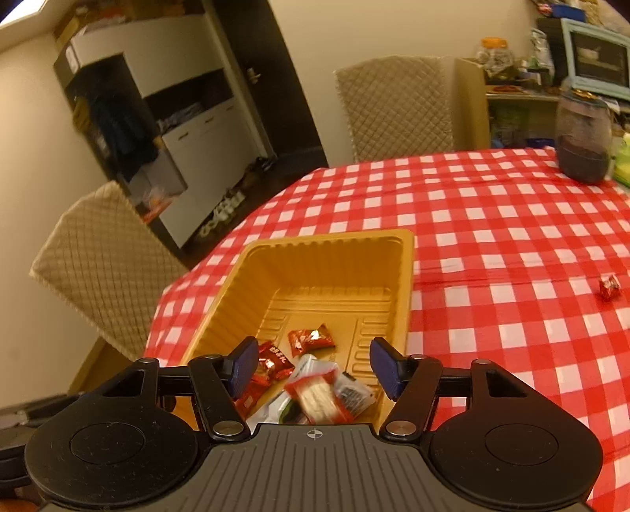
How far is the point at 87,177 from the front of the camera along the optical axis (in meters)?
1.618

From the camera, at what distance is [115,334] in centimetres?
72.4

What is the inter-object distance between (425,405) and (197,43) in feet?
10.716

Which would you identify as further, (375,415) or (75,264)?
(75,264)

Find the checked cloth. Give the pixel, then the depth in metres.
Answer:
[492, 244], 0.341 metres

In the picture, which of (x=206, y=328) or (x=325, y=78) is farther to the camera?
(x=325, y=78)

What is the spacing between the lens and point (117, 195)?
2.649 ft

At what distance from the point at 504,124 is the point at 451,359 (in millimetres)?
1315

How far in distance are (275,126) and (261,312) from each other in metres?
3.185

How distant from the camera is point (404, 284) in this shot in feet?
0.851

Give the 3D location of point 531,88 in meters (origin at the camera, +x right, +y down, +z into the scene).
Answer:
(0.817, -0.692, 0.707)

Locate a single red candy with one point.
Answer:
(609,288)

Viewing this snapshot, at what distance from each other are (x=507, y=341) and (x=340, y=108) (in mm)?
1345

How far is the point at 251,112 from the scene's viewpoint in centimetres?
283.4

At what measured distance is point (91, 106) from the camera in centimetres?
140.2

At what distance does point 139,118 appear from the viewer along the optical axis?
1.729 m

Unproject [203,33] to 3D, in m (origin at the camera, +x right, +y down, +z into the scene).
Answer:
(-1.134, -2.457, 2.113)

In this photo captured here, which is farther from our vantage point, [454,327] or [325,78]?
[325,78]

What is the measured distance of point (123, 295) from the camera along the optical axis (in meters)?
0.793

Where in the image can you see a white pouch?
(354, 394)
